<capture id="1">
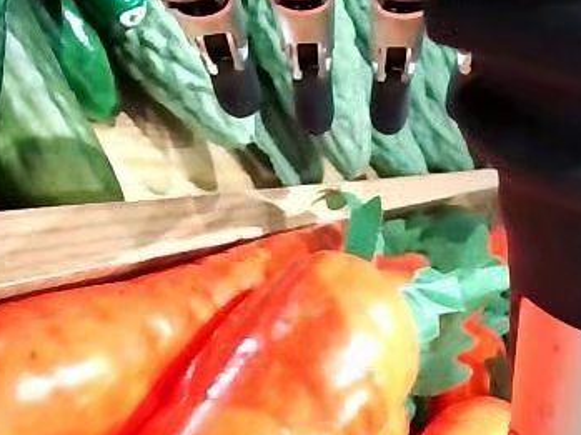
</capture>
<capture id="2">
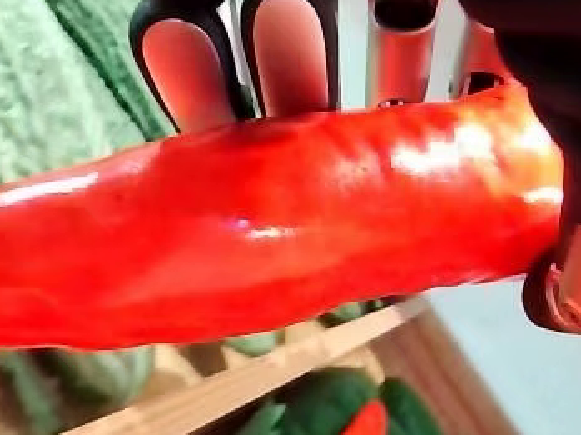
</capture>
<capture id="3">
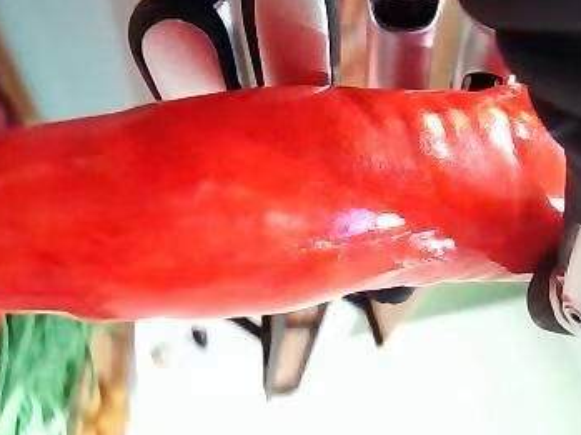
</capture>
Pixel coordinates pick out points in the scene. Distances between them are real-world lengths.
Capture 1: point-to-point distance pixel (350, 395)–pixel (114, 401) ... 6 cm.
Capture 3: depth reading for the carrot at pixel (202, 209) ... 9 cm.
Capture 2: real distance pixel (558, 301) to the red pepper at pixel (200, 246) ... 7 cm.
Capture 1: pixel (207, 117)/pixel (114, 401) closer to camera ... Pixel (114, 401).
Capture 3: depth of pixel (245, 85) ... 14 cm.
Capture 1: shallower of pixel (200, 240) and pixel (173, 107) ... Pixel (200, 240).
